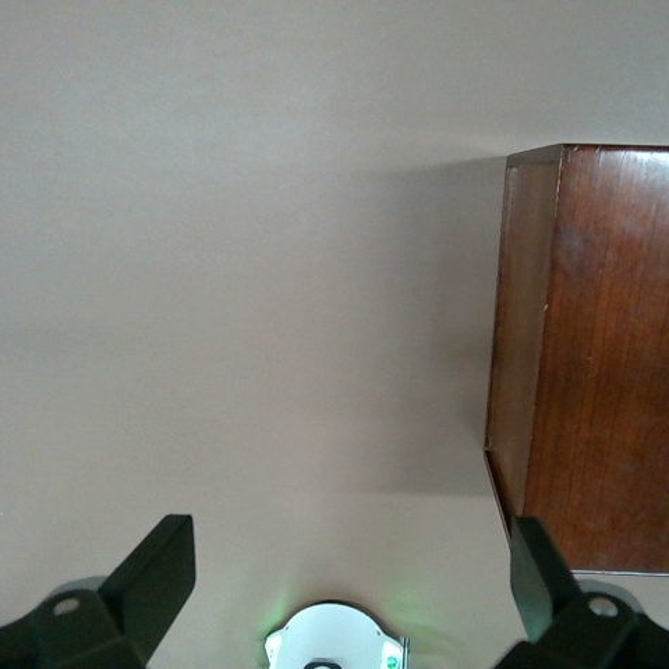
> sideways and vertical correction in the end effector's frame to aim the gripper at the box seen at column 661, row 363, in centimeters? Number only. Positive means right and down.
[21.5, -2.4]
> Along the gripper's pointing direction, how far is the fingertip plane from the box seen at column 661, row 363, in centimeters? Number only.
24.1
